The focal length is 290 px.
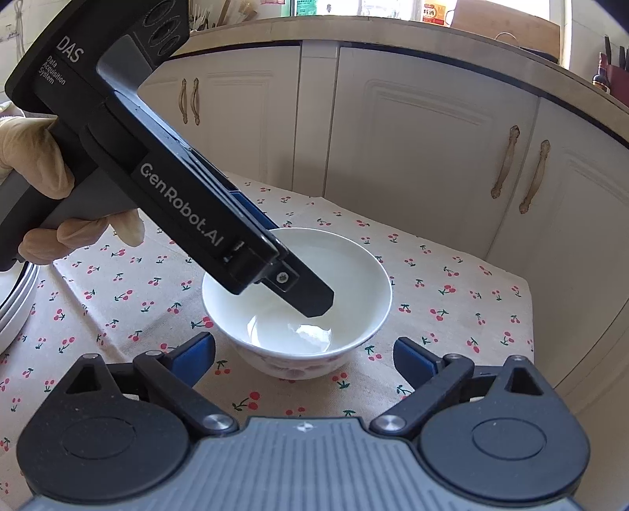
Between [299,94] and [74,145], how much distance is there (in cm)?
56.3

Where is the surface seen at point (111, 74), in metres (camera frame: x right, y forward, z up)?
(-0.081, 0.082, 0.082)

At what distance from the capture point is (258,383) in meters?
0.17

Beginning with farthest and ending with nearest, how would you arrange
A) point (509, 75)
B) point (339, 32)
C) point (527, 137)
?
point (339, 32), point (527, 137), point (509, 75)

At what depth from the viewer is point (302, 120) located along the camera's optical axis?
1.876 ft

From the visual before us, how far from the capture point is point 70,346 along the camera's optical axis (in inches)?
6.69

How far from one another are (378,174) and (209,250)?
53.2cm

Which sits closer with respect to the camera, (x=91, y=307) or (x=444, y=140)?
(x=91, y=307)

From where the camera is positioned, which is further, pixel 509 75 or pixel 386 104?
pixel 386 104

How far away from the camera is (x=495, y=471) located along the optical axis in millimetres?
33

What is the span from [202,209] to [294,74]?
1.942ft

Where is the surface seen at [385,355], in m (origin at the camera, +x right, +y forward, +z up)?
(0.056, 0.192, -0.060)

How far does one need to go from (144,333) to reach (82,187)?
12.9cm

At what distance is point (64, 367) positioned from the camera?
0.15m

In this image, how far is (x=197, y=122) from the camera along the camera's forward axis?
0.73m

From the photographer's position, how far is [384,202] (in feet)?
1.89

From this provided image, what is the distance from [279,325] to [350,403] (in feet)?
0.25

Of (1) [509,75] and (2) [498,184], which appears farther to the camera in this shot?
(2) [498,184]

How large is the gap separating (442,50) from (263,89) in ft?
1.33

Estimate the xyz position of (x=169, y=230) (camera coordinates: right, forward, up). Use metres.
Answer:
(-0.038, 0.076, 0.011)

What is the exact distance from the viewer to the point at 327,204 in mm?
364

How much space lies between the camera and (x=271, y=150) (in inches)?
25.87

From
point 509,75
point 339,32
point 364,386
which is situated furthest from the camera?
point 339,32
